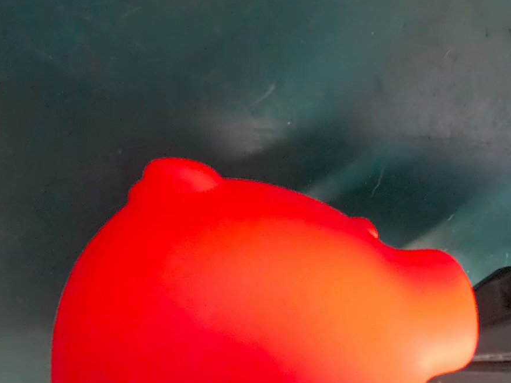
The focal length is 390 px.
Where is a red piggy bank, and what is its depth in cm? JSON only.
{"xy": [254, 338], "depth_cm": 8.2}
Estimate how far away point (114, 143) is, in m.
0.141
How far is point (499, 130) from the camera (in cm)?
20.1
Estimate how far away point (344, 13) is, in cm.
15.6
